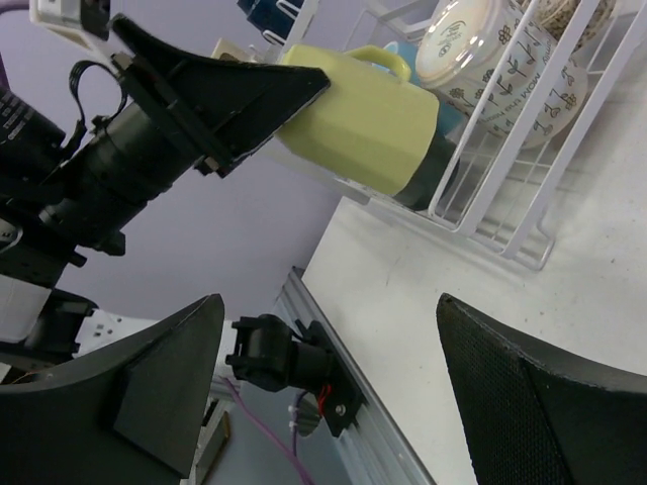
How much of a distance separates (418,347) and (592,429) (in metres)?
0.403

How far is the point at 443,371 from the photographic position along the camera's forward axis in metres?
0.410

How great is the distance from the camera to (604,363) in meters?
0.285

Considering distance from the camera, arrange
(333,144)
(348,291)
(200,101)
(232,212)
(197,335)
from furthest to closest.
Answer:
(232,212) → (348,291) → (333,144) → (200,101) → (197,335)

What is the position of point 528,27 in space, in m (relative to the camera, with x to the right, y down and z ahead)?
(0.144, -0.162, 0.288)

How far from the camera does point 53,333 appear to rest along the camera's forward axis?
46.4 cm

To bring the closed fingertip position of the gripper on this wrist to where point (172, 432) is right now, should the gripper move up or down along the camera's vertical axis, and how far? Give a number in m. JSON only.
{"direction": "down", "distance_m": 0.030}

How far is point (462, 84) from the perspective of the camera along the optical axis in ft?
0.979

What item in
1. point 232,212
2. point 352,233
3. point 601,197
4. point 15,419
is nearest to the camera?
point 15,419

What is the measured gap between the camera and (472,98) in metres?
0.309

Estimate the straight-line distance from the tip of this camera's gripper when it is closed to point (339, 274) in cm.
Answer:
52.9

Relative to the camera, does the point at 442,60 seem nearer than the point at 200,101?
No

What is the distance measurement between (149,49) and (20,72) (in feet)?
1.737

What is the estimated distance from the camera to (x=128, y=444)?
0.265 ft

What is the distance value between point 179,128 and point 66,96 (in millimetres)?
518

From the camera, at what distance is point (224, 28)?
64.4 cm

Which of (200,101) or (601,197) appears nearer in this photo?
(200,101)

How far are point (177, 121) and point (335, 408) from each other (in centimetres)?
42.0

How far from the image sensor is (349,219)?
0.719 metres

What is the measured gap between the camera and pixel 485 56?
28.5 cm

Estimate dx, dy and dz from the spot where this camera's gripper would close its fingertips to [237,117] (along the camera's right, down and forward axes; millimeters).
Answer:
(-55, -97, 89)

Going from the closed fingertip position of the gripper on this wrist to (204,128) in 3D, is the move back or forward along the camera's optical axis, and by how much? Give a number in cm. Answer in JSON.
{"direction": "forward", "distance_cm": 7.8}

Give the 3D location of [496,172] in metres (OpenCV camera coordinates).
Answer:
(0.124, -0.057, 0.297)

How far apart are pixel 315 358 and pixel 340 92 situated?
396 mm

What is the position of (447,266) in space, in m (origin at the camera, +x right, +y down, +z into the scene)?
(0.134, 0.020, 0.460)

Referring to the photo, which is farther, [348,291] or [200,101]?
[348,291]

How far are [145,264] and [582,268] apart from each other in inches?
27.04
